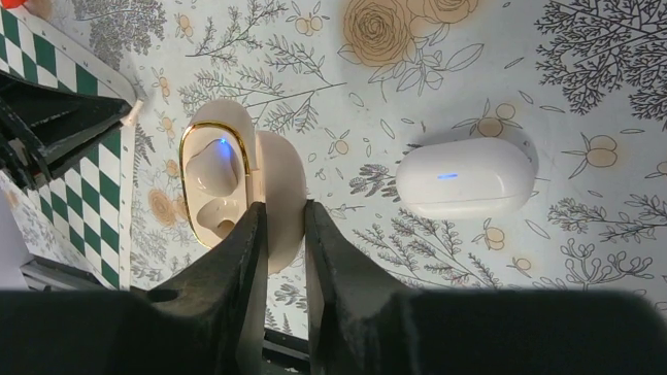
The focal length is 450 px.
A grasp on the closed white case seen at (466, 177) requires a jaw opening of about 3.9 centimetres.
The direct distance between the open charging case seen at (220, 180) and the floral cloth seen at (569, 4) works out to 15.9 centimetres.
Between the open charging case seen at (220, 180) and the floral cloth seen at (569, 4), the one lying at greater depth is the floral cloth.
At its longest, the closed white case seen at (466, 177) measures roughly 6.6 centimetres.
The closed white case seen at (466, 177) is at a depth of 21.0 centimetres.
